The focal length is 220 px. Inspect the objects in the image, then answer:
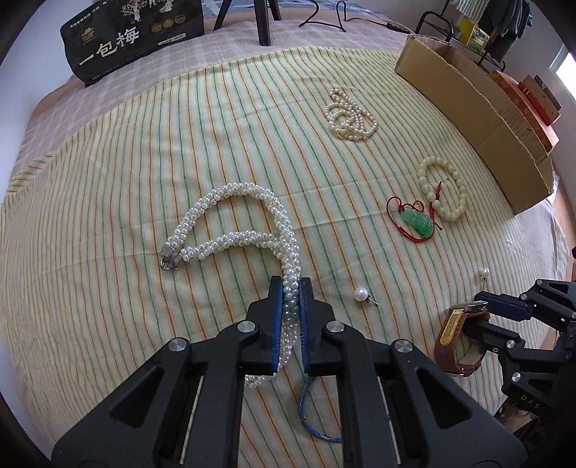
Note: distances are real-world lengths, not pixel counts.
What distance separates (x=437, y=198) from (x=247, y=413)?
20.5cm

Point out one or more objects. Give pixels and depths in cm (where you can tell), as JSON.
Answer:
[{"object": "thick white pearl necklace", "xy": [230, 223]}, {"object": "watch", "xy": [457, 334], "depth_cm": 9.7}]

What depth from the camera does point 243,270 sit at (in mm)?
123

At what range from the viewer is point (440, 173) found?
0.534 ft

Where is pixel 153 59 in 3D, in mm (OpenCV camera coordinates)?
(-195, -241, 205)

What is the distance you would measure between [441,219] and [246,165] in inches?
6.10

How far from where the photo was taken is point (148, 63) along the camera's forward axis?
0.201 meters

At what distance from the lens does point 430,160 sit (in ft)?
0.531

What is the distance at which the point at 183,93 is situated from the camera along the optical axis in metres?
0.170

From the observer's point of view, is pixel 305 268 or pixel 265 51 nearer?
pixel 305 268

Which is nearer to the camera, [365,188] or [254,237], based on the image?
[254,237]

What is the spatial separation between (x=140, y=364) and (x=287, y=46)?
1.165 ft

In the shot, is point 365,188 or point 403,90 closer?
point 365,188

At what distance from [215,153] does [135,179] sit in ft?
0.216

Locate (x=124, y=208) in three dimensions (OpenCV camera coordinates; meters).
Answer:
(-0.118, -0.013, 0.126)

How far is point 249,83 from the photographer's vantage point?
17.9 centimetres

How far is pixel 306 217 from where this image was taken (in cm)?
13.6

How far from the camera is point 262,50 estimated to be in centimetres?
21.1
